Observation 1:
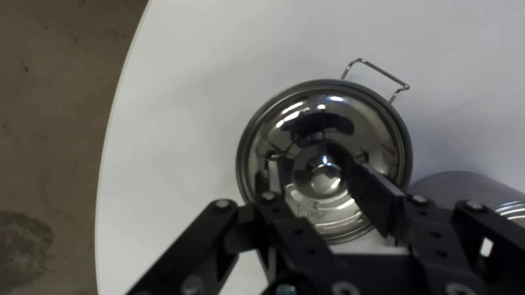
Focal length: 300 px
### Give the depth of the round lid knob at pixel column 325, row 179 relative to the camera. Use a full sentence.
Along the camera's viewing axis, the round lid knob at pixel column 325, row 179 is 168 millimeters out.

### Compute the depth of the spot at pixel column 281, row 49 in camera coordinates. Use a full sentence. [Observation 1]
The spot at pixel column 281, row 49 is at a depth of 201 millimeters.

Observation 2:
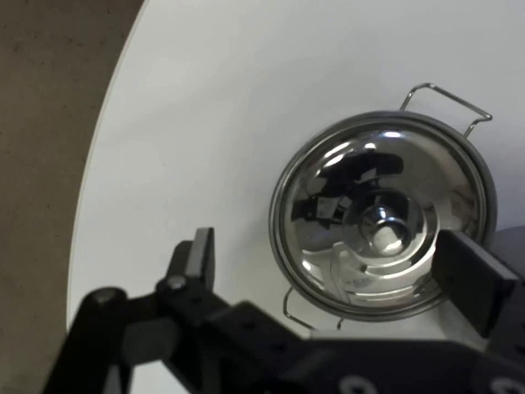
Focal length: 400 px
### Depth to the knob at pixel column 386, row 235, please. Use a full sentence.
The picture puts the knob at pixel column 386, row 235 at a depth of 180 millimeters.

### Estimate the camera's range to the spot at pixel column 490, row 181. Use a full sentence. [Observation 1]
The spot at pixel column 490, row 181 is at a depth of 194 millimeters.

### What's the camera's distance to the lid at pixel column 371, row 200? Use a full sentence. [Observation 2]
The lid at pixel column 371, row 200 lies at roughly 182 millimeters from the camera.

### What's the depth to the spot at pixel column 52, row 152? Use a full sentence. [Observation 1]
The range from the camera to the spot at pixel column 52, row 152 is 1056 millimeters.

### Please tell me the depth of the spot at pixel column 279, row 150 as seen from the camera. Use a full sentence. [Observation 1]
Along the camera's viewing axis, the spot at pixel column 279, row 150 is 175 millimeters out.

